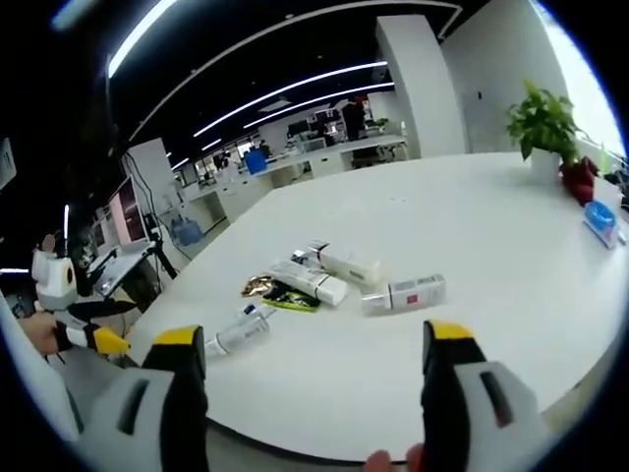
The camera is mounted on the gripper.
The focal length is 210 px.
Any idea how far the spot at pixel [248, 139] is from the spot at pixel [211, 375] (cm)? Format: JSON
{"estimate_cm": 643.8}
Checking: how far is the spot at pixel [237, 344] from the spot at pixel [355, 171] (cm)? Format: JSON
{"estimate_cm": 101.1}
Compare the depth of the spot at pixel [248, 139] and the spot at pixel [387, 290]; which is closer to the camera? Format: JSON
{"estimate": "spot at pixel [387, 290]"}
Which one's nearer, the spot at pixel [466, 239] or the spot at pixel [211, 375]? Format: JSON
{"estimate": "spot at pixel [211, 375]"}
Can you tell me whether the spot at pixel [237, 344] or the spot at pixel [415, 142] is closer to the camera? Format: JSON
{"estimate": "spot at pixel [237, 344]"}
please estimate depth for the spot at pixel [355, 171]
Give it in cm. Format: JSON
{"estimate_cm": 106.9}
